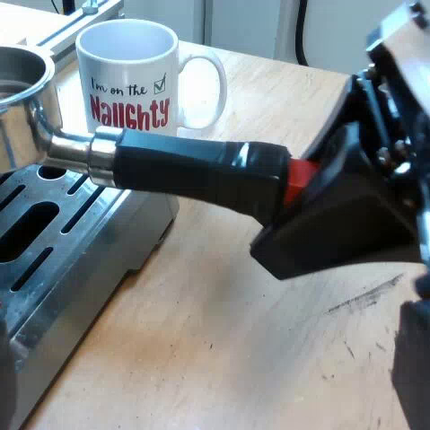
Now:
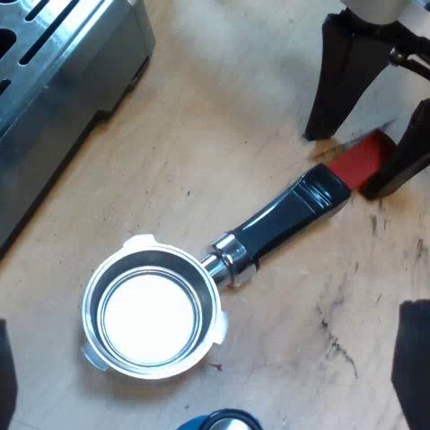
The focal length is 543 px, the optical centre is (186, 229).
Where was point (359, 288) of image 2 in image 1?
out of view
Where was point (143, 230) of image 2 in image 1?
[168, 384]
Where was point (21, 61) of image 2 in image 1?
[62, 230]
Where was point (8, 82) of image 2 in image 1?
[51, 249]
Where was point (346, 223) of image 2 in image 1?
[365, 376]
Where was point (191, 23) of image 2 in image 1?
hidden
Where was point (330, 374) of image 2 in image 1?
out of view
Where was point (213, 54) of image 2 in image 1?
[230, 214]
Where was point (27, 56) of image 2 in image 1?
[68, 225]
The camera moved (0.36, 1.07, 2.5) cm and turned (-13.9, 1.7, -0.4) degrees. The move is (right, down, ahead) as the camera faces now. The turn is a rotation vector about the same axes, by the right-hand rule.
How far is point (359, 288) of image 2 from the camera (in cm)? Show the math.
Match in image 1: out of view, so can't triangulate
Depth ≈ 28.9 cm
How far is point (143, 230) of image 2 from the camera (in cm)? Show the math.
Match in image 1: (168, 384)
Lens distortion: small
With the camera's turn undone = (168, 384) rotated by (13.9, -1.7, 0.4) degrees = (152, 248)
Shift in y = 248 − 230 = 18 px
Pixels from centre = 248 − 229 = 19 px
Depth = (focal length × move down − pixels from centre × move ahead) ÷ shift = (543 × 1.07 − 19 × 2.5) ÷ 18 = (581.01 − 47.5) ÷ 18 = 533.51 ÷ 18 = 29.6 cm
